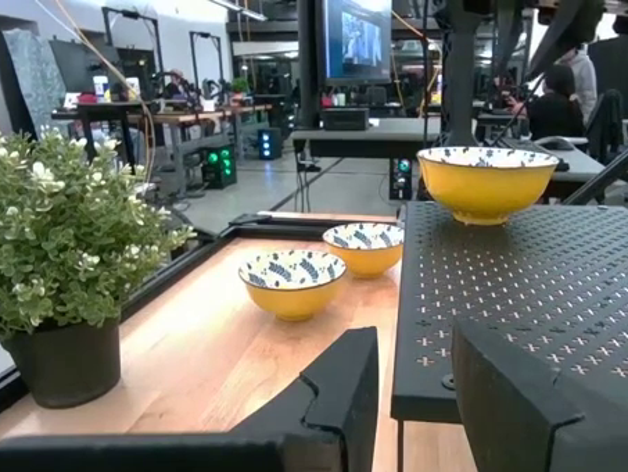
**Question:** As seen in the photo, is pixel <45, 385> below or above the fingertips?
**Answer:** below

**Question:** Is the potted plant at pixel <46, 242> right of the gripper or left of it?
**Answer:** left

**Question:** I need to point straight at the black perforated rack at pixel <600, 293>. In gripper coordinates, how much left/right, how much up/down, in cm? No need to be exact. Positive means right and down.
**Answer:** (13, 6)

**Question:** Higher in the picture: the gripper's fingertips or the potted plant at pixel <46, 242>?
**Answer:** the potted plant at pixel <46, 242>

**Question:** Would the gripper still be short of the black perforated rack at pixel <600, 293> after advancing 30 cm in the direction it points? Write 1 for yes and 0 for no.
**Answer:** 0

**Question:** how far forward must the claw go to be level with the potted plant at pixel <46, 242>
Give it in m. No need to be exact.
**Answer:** 0.18

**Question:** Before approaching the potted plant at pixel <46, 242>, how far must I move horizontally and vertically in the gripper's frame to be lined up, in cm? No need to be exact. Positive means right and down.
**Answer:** (-22, 4)

